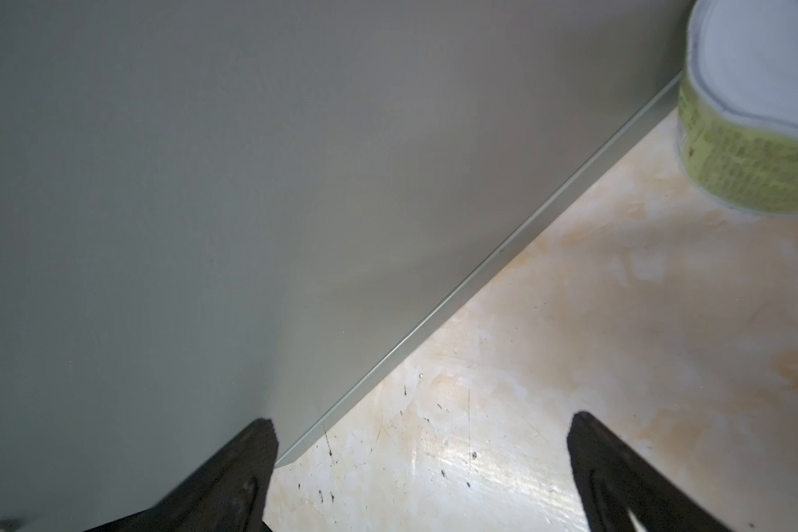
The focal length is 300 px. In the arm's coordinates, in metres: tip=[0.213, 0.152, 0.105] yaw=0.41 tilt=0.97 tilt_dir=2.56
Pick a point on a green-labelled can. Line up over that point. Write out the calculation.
Green-labelled can: pixel (773, 155)
Spot straight below the gripper: (524, 396)
Offset right in the image ≈ 0.100 m
Offset up in the image ≈ 0.073 m
Image right, in the arm's axes = (cos(yaw), sin(yaw)) = (cos(0.41), sin(0.41)) = (0.917, 0.399)
Image up, in the arm's axes = (-sin(yaw), cos(yaw)) = (-0.399, 0.917)
Move = offset right × image right + offset up × image up = 0.100 × (0.917, 0.399) + 0.073 × (-0.399, 0.917) = (0.063, 0.107) m
Goal = tip + move = (0.213, 0.152) + (0.063, 0.107) = (0.276, 0.259) m
Length of the move = √(0.063² + 0.107²) = 0.124 m
Lined up to begin with (within 0.02 m)? 0.124 ≥ 0.02, so no
